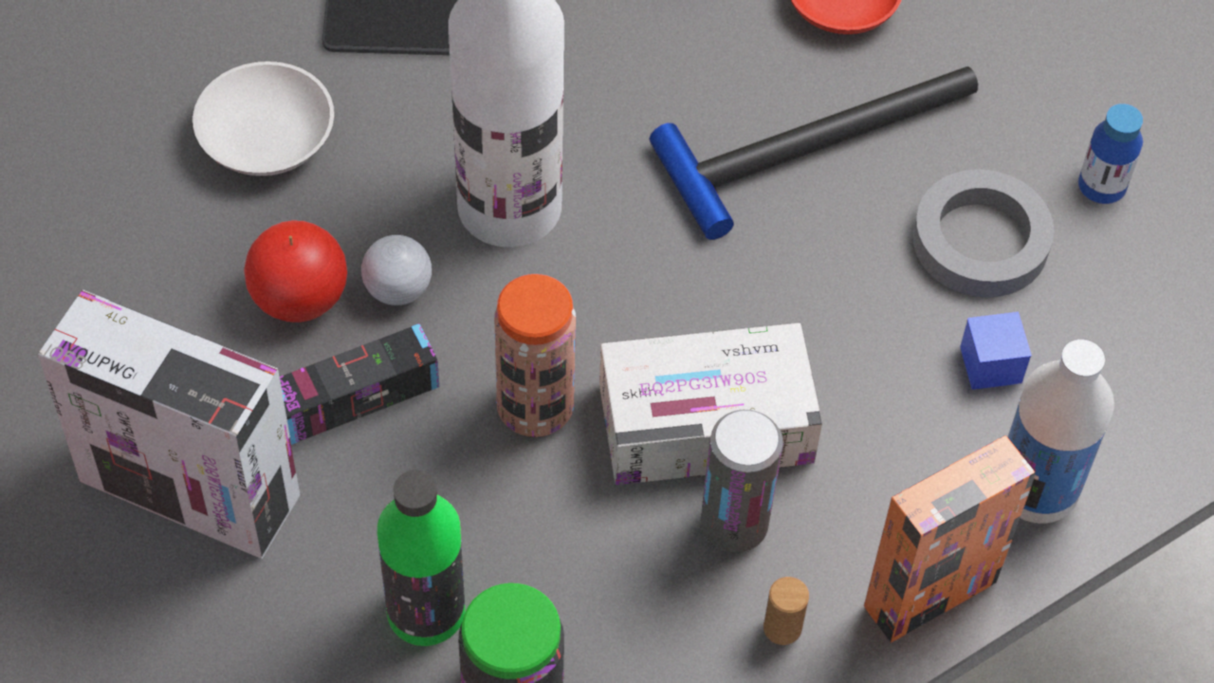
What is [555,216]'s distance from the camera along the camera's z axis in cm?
197.5

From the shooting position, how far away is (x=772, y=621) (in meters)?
1.76

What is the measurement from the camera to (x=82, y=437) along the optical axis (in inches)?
69.68

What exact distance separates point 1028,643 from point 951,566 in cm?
99.9

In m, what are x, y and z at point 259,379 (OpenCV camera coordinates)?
(-0.247, 0.027, 1.677)

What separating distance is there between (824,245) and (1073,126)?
25.8 cm

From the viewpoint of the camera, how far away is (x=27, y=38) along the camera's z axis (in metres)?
2.08

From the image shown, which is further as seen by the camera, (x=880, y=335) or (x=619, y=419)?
(x=880, y=335)

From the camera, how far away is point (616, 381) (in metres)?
1.83

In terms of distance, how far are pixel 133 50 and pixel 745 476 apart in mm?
722

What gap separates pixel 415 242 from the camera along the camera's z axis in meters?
1.92

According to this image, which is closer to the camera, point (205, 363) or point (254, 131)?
point (205, 363)

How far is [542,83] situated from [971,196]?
412 millimetres

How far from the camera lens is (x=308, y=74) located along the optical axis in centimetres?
202.7

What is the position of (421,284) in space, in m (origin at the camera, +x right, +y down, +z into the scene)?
(-0.150, -0.046, 1.908)

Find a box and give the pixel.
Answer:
(947,538)

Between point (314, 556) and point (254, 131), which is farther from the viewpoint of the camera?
point (254, 131)

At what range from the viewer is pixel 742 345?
185.1cm
